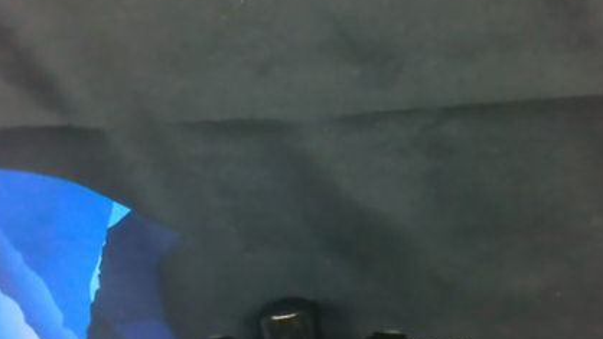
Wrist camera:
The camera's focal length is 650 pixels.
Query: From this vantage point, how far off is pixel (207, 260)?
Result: roughly 28.1 cm
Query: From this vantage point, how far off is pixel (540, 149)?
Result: roughly 27.2 cm
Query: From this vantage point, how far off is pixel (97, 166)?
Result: roughly 26.8 cm
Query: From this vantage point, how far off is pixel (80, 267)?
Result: roughly 28.0 cm
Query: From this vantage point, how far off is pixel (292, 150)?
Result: roughly 26.9 cm
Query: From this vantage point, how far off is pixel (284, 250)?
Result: roughly 28.1 cm
